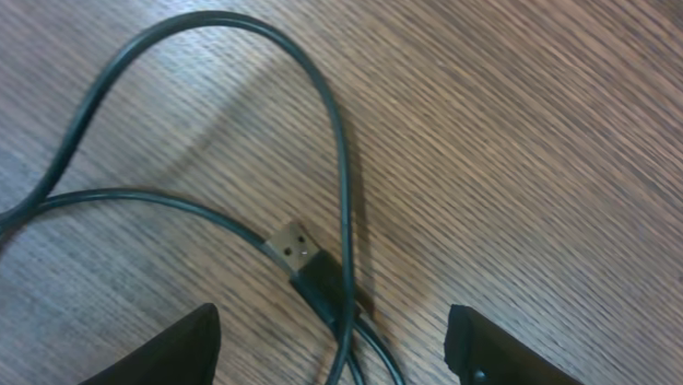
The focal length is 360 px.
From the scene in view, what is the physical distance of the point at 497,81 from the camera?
4.20 inches

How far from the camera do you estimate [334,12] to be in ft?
0.346

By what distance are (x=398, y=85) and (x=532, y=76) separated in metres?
0.041

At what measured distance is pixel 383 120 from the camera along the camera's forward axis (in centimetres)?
10.8

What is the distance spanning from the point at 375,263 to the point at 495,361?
4.7 centimetres

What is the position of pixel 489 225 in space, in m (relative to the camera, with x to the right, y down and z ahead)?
(0.046, 0.010, 0.110)

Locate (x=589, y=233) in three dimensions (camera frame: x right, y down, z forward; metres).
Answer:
(0.077, 0.013, 0.110)

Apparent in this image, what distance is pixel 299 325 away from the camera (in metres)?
0.114

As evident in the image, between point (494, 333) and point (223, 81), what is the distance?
0.325 ft

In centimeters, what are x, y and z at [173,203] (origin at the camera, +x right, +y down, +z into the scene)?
(-5.2, 0.4, 11.0)

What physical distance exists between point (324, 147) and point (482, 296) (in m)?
0.069

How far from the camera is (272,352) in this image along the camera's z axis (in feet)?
0.375

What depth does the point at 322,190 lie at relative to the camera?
0.110 metres

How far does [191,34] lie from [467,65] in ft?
0.275

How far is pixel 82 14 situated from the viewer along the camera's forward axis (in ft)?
0.349

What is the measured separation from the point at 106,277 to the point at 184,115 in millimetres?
58

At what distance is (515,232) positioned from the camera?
0.110m

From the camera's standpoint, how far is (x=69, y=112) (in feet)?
0.357
